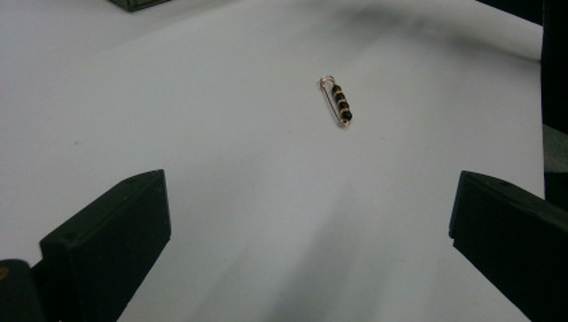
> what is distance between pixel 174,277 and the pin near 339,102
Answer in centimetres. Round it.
16
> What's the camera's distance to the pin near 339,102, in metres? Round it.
0.22
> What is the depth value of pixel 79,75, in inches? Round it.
8
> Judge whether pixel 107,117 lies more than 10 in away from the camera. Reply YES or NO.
NO.
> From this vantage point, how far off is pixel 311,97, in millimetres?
227
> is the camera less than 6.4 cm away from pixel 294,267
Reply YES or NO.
NO.
